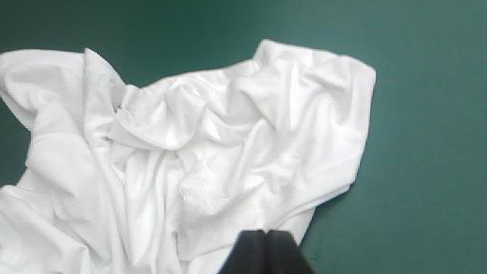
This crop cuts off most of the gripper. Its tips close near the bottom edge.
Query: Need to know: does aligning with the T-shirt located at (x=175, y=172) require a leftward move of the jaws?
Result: Yep.
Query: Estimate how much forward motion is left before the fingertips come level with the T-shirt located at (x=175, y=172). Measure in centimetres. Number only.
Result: 26.5
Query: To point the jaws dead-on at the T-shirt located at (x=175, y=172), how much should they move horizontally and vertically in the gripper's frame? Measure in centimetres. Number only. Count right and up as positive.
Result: -7.5, -9.5
